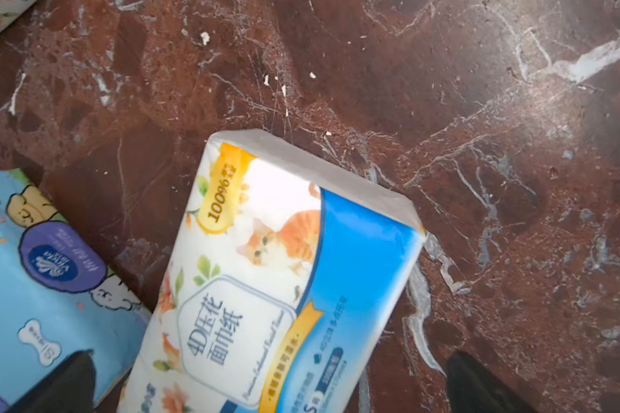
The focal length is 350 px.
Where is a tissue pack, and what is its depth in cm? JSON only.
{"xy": [298, 249], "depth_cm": 12.7}
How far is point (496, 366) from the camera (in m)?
0.189
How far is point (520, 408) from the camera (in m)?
0.071
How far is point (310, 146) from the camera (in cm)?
19.4
